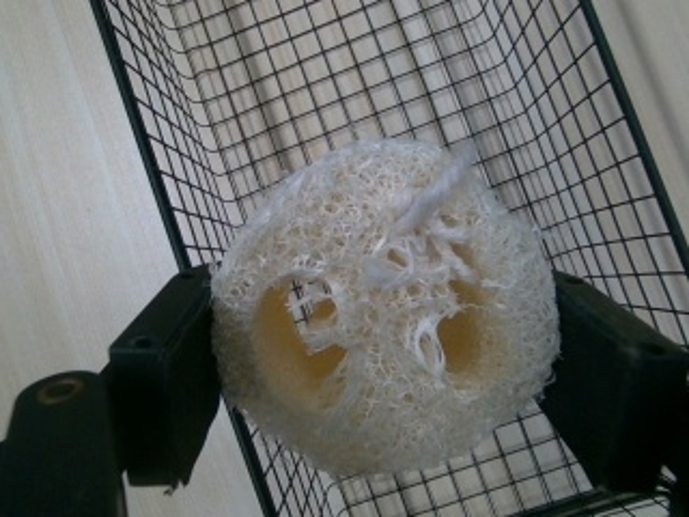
The loofah is roughly 5.2cm across.
The loofah has a depth from the camera of 6.8cm.
